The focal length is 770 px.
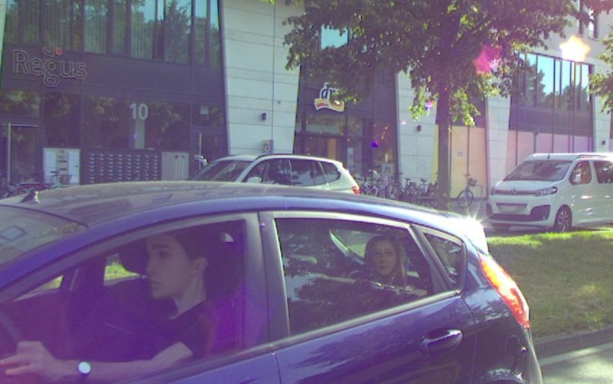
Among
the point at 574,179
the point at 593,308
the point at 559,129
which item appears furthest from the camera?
the point at 559,129

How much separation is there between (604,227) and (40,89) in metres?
15.2

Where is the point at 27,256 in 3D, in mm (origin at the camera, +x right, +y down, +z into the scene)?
(-902, 200, 2507)

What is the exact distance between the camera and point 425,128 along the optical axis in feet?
105

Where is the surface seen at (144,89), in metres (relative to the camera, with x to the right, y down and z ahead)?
(-4.97, -3.03, 23.64)

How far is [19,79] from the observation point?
21161 millimetres

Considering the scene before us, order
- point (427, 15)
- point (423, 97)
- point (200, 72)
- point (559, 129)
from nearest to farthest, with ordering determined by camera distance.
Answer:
point (427, 15) → point (423, 97) → point (200, 72) → point (559, 129)

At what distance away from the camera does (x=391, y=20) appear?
10540 mm

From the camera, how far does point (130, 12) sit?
23299 mm

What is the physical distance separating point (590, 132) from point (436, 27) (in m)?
31.2

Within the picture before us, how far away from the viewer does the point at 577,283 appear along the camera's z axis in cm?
1027

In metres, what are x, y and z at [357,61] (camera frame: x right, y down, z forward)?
(0.78, -1.92, 11.78)

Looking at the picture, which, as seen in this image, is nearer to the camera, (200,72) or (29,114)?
(29,114)

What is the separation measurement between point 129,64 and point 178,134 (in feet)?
24.5

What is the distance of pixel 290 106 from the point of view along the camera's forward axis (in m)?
27.2

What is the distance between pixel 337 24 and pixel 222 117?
1262cm

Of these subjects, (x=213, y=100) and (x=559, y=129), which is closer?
(x=213, y=100)

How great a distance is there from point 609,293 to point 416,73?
4.27m

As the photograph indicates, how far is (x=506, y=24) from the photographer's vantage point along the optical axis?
33.3ft

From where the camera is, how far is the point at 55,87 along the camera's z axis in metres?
21.8

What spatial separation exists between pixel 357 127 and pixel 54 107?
12.4 m

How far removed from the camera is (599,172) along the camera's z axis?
19.3m

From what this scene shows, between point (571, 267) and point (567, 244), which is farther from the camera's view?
point (567, 244)
